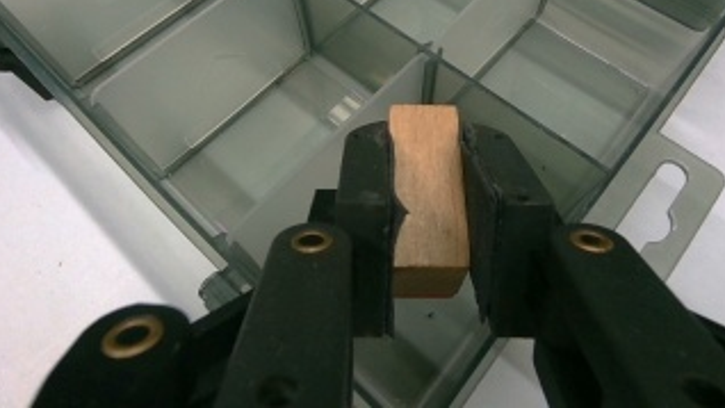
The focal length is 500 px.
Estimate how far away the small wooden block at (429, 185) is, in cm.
9.2
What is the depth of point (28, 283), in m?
0.132
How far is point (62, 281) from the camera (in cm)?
13.2
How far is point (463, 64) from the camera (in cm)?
14.4
